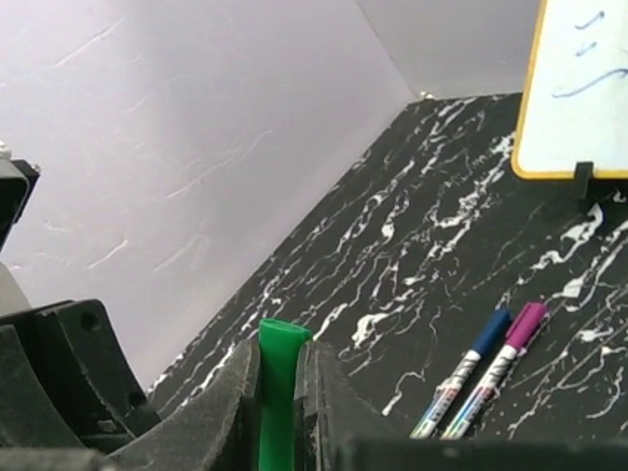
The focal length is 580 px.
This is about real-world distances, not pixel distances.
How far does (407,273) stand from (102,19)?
43.9cm

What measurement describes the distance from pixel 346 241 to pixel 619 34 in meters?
0.33

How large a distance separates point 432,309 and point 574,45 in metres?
0.25

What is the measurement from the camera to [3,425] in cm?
15.6

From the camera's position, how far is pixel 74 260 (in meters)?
0.68

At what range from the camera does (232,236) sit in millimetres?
772

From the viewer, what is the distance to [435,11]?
0.73 meters

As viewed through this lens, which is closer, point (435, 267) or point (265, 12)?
point (435, 267)

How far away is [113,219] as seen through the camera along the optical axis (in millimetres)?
696

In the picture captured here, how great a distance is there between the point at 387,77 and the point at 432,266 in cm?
40.6

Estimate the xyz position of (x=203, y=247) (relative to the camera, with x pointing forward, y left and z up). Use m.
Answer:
(0.754, 0.143, -0.016)

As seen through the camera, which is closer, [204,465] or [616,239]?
[204,465]

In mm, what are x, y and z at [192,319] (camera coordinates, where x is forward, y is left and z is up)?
(748, 157, -109)

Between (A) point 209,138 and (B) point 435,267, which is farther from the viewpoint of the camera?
(A) point 209,138

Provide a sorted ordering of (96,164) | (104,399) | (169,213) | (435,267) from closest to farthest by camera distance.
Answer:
1. (104,399)
2. (435,267)
3. (96,164)
4. (169,213)

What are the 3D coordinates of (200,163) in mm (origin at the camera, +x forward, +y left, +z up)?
(739, 142, 90)

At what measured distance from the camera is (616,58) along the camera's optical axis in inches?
18.48

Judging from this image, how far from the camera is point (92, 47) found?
2.179 ft

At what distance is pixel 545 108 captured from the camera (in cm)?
51.1

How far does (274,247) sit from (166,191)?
0.16 meters

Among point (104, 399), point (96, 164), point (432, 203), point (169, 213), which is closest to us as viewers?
point (104, 399)

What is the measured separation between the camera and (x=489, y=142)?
0.65 meters

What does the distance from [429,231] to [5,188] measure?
0.46m
